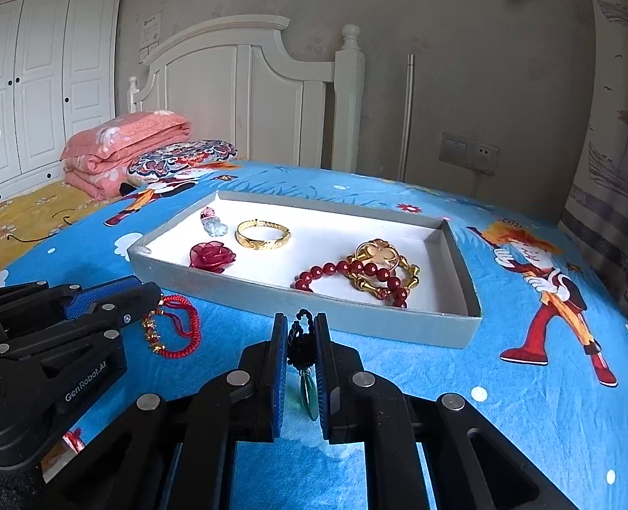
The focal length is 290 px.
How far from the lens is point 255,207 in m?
0.352

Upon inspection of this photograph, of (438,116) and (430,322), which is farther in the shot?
(438,116)

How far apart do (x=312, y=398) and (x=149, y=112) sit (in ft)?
4.540

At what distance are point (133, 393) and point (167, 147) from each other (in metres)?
0.957

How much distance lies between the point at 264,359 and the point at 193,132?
1.385m

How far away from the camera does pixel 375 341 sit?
19.6cm

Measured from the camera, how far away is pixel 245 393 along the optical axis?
0.221 ft

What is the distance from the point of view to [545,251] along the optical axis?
13.38 inches

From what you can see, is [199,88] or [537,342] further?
[199,88]

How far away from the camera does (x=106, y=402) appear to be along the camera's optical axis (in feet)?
0.417

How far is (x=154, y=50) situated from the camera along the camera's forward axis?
3.563 ft

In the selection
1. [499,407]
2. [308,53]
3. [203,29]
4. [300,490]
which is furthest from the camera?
[203,29]

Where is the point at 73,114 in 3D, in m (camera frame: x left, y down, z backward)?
(1.722, -1.027, -1.346)

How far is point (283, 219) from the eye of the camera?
0.344m

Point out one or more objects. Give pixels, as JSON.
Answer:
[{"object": "red string bracelet", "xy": [173, 325]}]

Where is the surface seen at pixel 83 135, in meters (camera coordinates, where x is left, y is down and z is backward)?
(1.081, -0.568, -0.949)

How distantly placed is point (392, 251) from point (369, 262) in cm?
2.7

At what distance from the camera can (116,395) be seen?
0.133 meters
